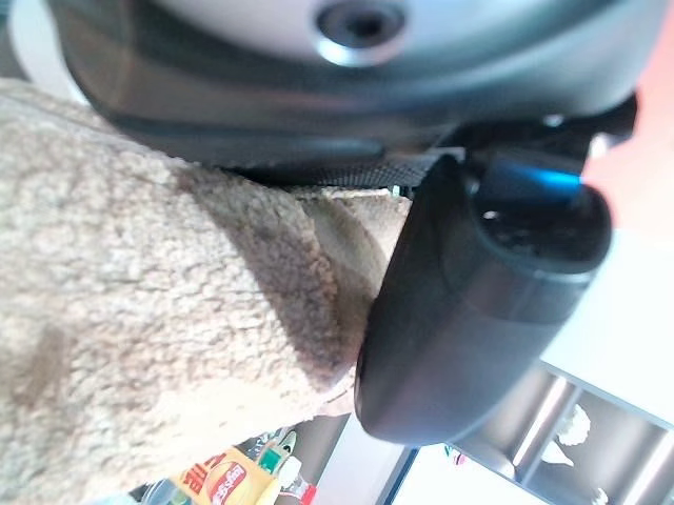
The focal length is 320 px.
Prompt: Please determine how far apart the spot at pixel column 199, row 301 and the spot at pixel column 243, row 357 are. Measure in centimeters. Number only.
Response: 1.5

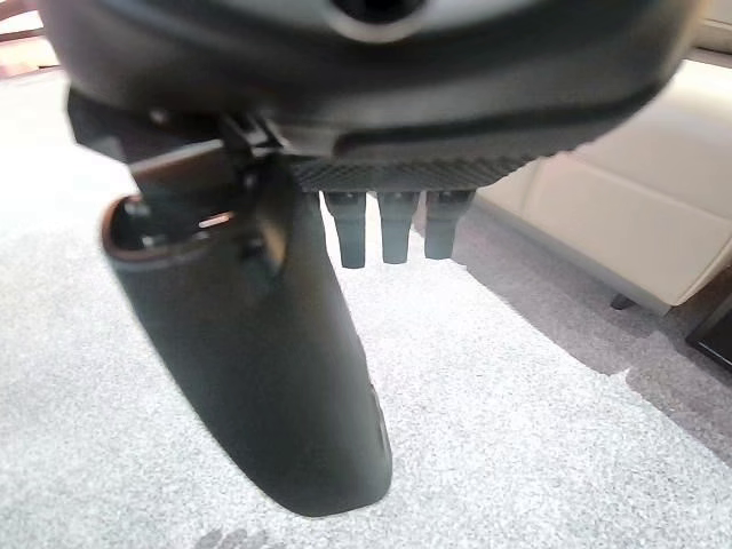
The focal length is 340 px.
Prompt: Please determine how far apart the spot at pixel column 634, row 352 and the spot at pixel column 456, row 301 are. Measure in centimeters. Number only.
Response: 27.7

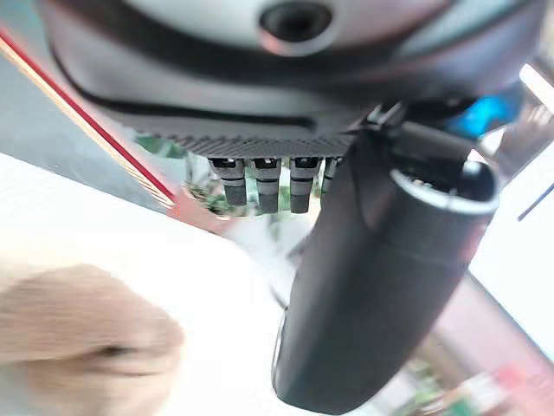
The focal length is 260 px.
Prompt: Please determine how far apart the spot at pixel column 327, row 244 and the spot at pixel column 308, row 328 are. Measure in centimeters. Number only.
Response: 2.8

